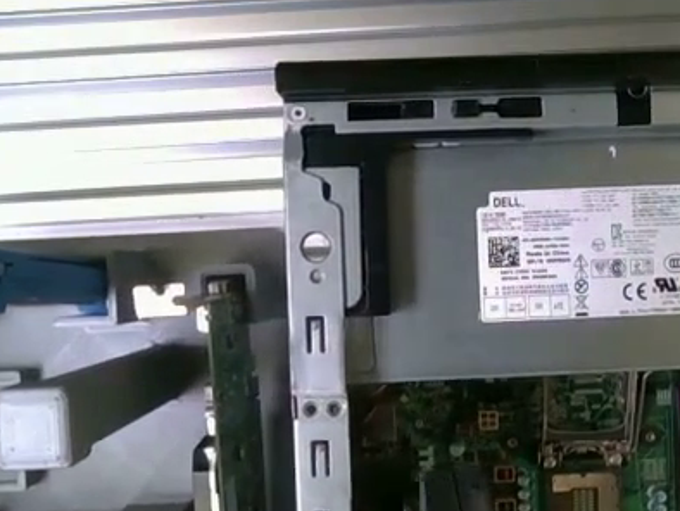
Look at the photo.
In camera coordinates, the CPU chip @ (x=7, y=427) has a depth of 0.246 meters.
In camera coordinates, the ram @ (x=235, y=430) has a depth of 0.321 meters.
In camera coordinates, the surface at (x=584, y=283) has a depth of 0.216 meters.
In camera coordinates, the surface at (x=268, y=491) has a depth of 0.374 meters.
